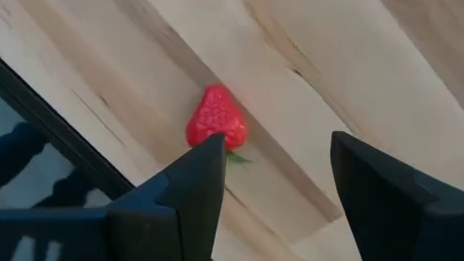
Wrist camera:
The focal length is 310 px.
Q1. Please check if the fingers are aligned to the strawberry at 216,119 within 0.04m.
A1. Yes.

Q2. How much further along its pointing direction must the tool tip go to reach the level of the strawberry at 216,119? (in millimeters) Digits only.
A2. 41

